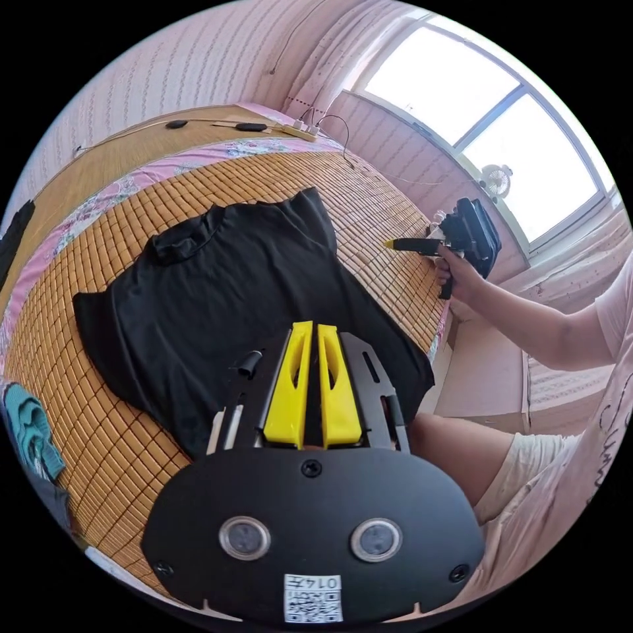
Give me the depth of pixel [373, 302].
0.453 metres or so.
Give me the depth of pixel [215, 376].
0.282 metres or so.
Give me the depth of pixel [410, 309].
0.517 metres or so.
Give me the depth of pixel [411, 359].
0.451 metres or so.
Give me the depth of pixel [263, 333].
0.337 metres or so.
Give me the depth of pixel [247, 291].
0.346 metres or so.
